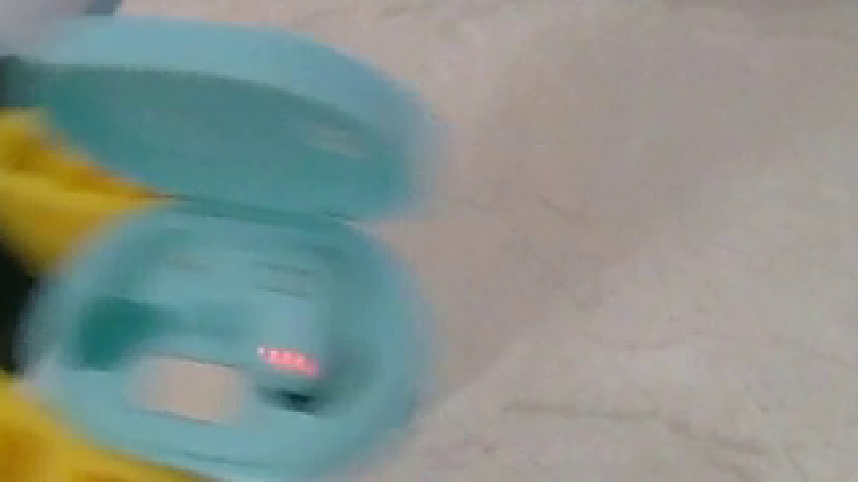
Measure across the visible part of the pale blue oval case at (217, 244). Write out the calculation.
Actual span ≈ 6.0 cm
Edges: (211, 474), (223, 24)
Span in pixels = √((223 - 211)² + (474 - 24)²) = 450 px
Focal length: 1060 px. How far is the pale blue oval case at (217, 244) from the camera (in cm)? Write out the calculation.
Depth = focal length · actual span / span in pixels = 1060 · 6.0 / 450 = 14.1 cm
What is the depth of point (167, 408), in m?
0.14
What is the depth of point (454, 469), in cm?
42.5
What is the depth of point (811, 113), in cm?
40.1
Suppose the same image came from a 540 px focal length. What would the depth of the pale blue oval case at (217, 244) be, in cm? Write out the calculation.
Depth = focal length · actual span / span in pixels = 540 · 6.0 / 450 = 7.2 cm
